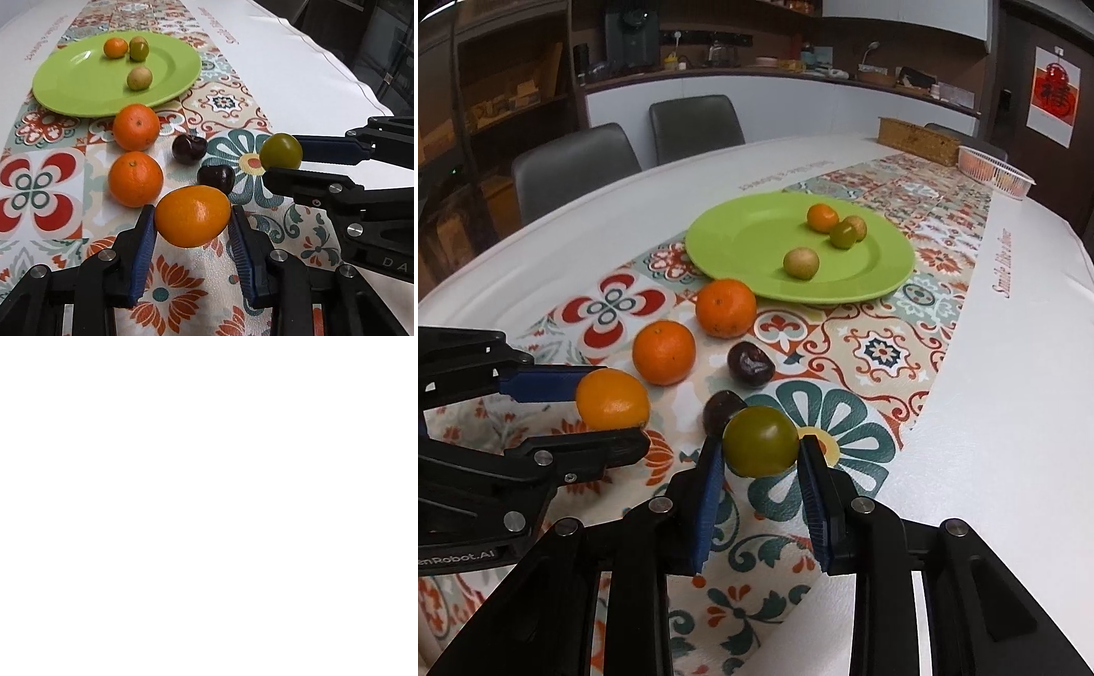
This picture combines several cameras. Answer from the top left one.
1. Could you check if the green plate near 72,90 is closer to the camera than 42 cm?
Yes
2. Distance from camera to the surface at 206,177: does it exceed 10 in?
No
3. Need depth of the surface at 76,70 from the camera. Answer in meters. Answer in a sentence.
The surface at 76,70 lies at roughly 0.261 m from the camera.
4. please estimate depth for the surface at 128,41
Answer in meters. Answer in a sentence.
From the viewpoint of this photo, the surface at 128,41 is 0.306 m away.
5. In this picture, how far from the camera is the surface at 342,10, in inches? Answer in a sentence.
In camera coordinates, the surface at 342,10 has a depth of 62.9 in.
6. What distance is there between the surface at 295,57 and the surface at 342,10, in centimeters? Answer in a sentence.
From the surface at 295,57 to the surface at 342,10 it is 207.7 cm.
